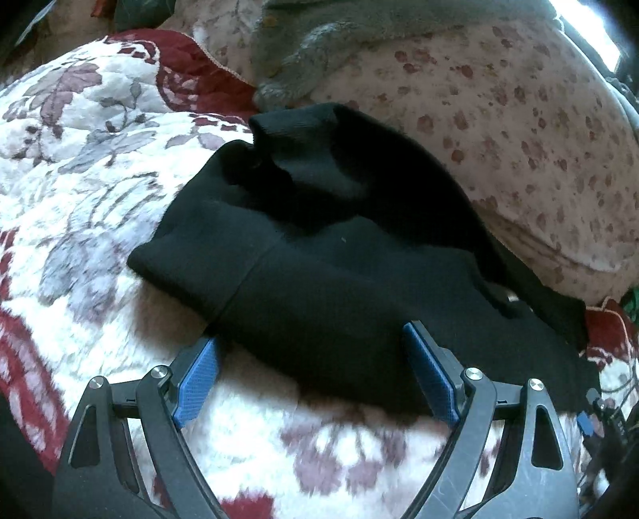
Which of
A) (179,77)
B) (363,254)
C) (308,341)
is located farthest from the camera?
(179,77)

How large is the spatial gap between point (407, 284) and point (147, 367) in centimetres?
16.5

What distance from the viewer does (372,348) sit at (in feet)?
0.351

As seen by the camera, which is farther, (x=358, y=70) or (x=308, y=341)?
(x=358, y=70)

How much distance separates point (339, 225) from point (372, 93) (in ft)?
0.920

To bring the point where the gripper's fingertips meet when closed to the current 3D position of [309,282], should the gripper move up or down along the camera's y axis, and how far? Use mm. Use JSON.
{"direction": "up", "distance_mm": 25}

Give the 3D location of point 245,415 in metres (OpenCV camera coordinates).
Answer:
(-0.033, 0.072, 0.095)

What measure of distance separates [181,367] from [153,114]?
367 mm

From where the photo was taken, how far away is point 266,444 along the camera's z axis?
0.090m

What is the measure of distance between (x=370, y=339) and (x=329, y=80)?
0.379 meters

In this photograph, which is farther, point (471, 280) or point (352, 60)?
point (352, 60)

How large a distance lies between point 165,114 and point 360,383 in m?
0.407

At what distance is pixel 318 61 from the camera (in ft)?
0.908

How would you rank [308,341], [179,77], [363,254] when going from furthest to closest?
[179,77] → [363,254] → [308,341]

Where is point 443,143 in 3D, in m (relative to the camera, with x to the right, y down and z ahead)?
(0.192, -0.179, 0.306)

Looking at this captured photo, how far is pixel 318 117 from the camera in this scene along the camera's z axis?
0.499 feet

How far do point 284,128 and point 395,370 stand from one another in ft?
0.498

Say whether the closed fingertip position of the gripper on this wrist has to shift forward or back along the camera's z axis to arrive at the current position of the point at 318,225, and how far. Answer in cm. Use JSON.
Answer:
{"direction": "forward", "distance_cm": 3.1}

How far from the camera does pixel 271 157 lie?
14.0cm

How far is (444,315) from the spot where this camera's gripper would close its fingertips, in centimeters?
9.1

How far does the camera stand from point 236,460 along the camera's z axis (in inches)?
3.20

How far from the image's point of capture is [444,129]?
0.300m

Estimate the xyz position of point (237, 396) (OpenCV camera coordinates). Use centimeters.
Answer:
(-3.7, 6.4, 10.0)

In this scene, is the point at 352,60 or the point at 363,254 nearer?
the point at 363,254

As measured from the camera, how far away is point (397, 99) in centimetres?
30.2

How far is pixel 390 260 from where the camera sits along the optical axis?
0.170m

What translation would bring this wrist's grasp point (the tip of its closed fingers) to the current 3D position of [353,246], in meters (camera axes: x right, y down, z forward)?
(0.025, -0.045, 0.031)
